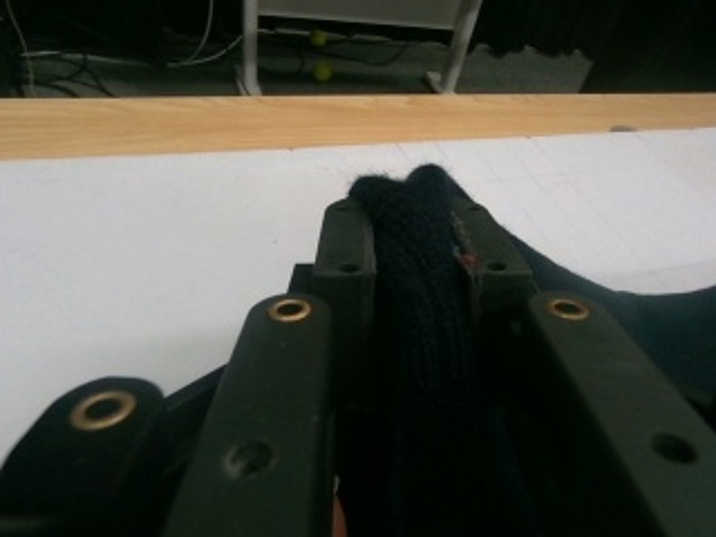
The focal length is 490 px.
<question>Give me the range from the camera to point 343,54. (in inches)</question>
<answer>About 75.3 in.</answer>
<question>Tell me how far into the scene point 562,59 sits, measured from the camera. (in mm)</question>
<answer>About 2333 mm.</answer>
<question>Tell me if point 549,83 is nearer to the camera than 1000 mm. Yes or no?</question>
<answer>No.</answer>
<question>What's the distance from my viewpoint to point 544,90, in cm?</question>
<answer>About 205.9 cm.</answer>
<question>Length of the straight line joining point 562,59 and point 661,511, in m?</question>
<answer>About 2.701 m.</answer>
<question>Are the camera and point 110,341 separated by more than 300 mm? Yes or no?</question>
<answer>No.</answer>
